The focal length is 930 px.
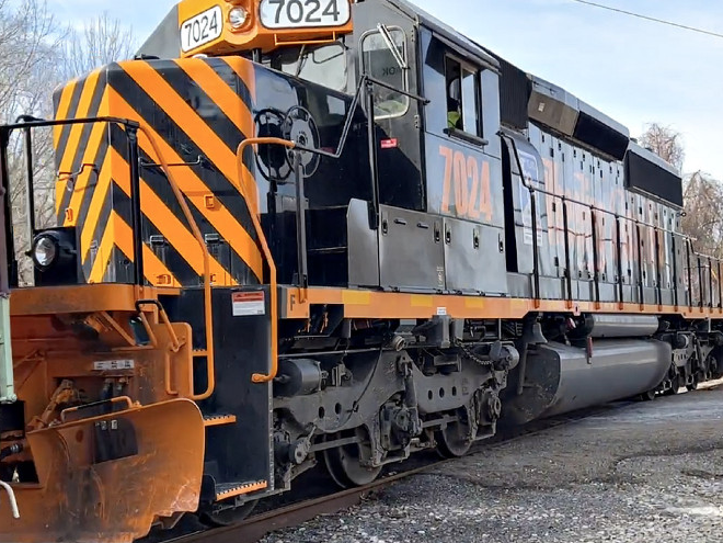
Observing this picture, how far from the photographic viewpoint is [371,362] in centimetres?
664

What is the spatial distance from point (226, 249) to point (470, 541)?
234 cm

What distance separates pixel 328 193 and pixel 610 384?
19.7 feet

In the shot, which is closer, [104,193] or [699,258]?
[104,193]

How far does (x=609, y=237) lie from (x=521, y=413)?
362 centimetres

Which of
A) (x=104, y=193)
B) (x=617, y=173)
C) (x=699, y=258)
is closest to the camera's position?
(x=104, y=193)

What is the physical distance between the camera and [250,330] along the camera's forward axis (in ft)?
17.2

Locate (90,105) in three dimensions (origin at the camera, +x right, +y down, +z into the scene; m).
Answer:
(-1.78, -1.09, 6.19)

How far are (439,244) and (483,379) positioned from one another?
1758 millimetres

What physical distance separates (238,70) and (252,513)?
288 centimetres

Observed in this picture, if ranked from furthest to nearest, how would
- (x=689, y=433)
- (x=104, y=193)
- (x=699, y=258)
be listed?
(x=699, y=258) → (x=689, y=433) → (x=104, y=193)

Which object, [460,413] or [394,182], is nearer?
[394,182]

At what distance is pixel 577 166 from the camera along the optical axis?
37.8 feet

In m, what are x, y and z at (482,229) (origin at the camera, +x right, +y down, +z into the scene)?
(1.02, -0.35, 7.82)

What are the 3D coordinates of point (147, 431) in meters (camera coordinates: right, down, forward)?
(-1.08, 0.81, 4.76)

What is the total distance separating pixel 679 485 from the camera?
7094 millimetres

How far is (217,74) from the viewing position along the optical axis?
19.3ft

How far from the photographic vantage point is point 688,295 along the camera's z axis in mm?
15424

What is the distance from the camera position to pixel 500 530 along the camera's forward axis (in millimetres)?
5844

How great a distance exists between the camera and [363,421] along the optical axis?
6502 mm

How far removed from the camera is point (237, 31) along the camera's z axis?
6706 millimetres

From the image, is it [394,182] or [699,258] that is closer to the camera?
[394,182]

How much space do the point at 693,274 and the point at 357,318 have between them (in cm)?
1135
